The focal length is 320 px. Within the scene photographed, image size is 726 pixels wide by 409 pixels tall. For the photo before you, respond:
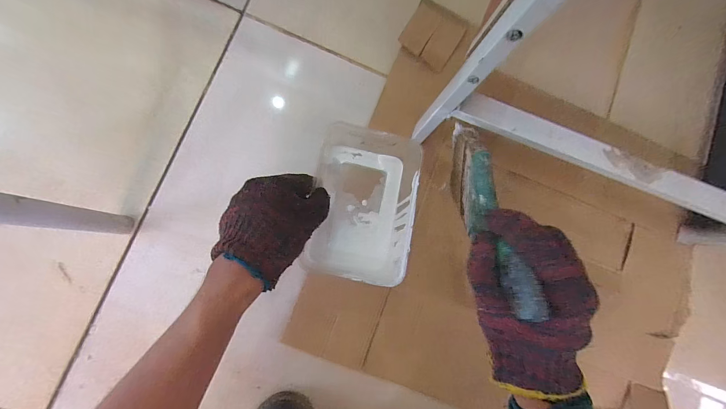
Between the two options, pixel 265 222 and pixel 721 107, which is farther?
pixel 721 107

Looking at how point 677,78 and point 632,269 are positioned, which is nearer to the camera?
point 632,269

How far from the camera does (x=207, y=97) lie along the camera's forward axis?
1.488 ft

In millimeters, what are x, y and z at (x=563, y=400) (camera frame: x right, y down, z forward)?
(141, 137, 221)

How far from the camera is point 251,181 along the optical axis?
0.298 metres

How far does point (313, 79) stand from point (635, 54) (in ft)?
1.804

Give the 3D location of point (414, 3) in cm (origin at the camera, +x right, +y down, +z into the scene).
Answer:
(7.9, -30.9, 48.5)

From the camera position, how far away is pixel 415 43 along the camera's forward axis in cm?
47.2

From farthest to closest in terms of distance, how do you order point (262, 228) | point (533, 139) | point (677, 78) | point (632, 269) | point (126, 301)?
point (677, 78), point (632, 269), point (126, 301), point (533, 139), point (262, 228)

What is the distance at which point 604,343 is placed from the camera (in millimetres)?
497

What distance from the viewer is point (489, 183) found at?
28.8 cm

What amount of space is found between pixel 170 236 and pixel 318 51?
1.138ft

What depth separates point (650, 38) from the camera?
555 mm

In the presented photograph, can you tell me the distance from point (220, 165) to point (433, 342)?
400 millimetres

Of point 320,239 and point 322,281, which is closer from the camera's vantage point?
point 320,239

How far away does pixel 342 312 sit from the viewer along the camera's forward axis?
44.5cm

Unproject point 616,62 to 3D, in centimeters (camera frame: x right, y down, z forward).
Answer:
(43.7, -24.4, 54.4)

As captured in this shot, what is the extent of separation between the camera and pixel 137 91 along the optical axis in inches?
17.40

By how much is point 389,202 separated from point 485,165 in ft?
0.459

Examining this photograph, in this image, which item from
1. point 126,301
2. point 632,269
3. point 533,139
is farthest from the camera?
point 632,269

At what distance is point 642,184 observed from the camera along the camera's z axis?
1.183 ft

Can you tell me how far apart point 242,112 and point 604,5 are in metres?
0.675

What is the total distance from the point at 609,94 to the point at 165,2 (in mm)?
715
